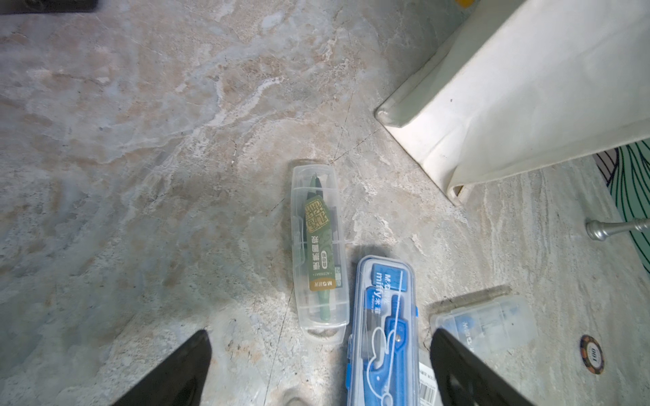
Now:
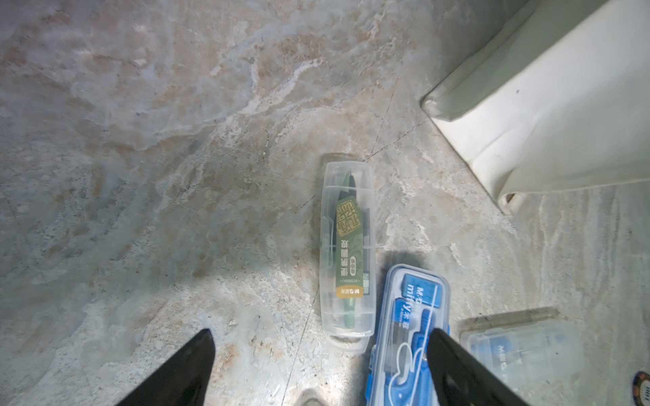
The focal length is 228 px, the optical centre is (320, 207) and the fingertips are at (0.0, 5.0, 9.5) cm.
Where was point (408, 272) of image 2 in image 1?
[376, 262]
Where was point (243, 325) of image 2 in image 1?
[218, 331]
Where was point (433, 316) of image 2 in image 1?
[401, 300]
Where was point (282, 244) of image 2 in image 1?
[255, 246]
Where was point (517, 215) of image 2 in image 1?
[466, 206]
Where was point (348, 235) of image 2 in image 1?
[317, 231]
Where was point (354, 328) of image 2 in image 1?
[330, 320]
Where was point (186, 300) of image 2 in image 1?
[157, 310]
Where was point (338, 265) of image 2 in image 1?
[310, 260]
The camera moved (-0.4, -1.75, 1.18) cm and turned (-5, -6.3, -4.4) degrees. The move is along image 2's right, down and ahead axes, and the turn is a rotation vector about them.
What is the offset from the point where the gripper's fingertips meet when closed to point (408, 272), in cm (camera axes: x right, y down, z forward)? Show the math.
Same point in image 1: (376, 262)
Lens distortion: small
Without the rotation = (376, 262) rotated by (5, 6.3, 4.4) degrees = (398, 248)
Disparity in y = 248 − 272 = -24 px
Pixels from centre = 248 − 207 = 41 px
Depth = (focal length × move down − pixels from centre × move ahead) / disparity = (228 × (-1.75) − 41 × 1.18) / (-24) = (-399 − 48.38) / (-24) = -447.38 / (-24) = 18.6 cm
Right of the camera ≈ 7.1 cm
Down from the camera ≈ 5.0 cm
Offset = (right, down, depth) − fingertips = (7.1, 5.0, 18.6) − (0.0, 5.0, 9.5) = (7.1, 0.0, 9.1) cm
Between the fingers? no
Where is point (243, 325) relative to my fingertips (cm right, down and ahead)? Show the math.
Same point in image 1: (218, 331)
Lens distortion: small
Without the rotation = (218, 331) rotated by (5, 6.3, 4.4) degrees = (243, 295)
Disparity in y = 295 − 325 = -30 px
Pixels from centre = 295 − 207 = 88 px
Depth = (focal length × move down − pixels from centre × move ahead) / disparity = (228 × (-1.75) − 88 × 1.18) / (-30) = (-399 − 103.84) / (-30) = -502.84 / (-30) = 16.8 cm
Right of the camera ≈ -5.7 cm
Down from the camera ≈ 8.2 cm
Offset = (right, down, depth) − fingertips = (-5.7, 8.2, 16.8) − (0.0, 5.0, 9.5) = (-5.7, 3.2, 7.3) cm
Between the fingers? no
